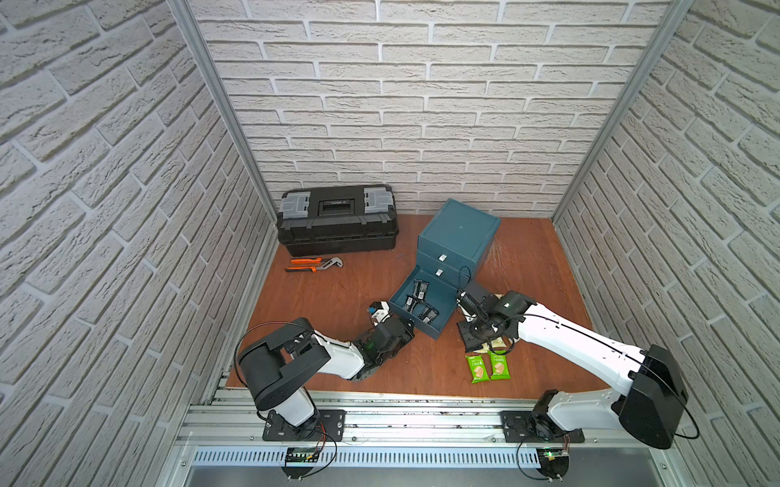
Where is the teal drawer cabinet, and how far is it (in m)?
(452, 247), 0.844 m
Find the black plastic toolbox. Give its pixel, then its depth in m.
(330, 220), 0.987 m
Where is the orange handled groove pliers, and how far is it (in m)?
(319, 263), 1.070 m
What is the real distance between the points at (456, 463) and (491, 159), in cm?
93.2
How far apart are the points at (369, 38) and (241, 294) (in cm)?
90.1
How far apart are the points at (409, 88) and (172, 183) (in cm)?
67.4
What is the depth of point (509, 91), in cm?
87.5
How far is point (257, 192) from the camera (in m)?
1.125
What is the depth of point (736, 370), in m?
0.591
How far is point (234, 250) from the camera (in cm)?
97.9
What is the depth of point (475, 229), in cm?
90.1
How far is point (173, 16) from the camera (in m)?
0.711
